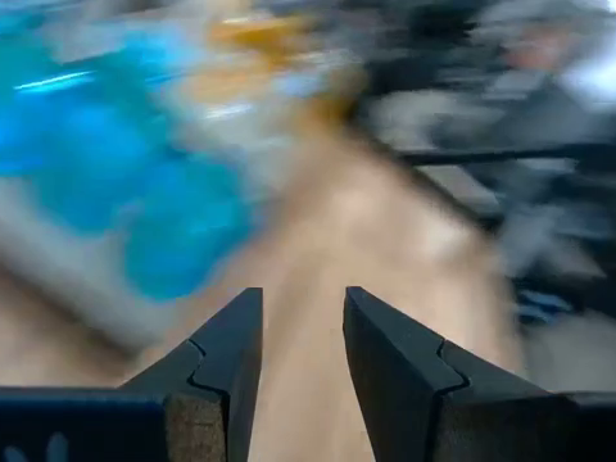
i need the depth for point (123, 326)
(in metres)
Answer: About 0.263 metres.
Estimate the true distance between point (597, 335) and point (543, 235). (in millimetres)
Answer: They're about 202 millimetres apart.
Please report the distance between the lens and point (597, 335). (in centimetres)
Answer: Depth: 80.3 centimetres.
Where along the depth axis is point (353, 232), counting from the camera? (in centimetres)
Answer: About 51.3 centimetres from the camera.
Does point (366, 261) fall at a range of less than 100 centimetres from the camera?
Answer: Yes.
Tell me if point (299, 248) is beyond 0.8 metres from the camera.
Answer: No.
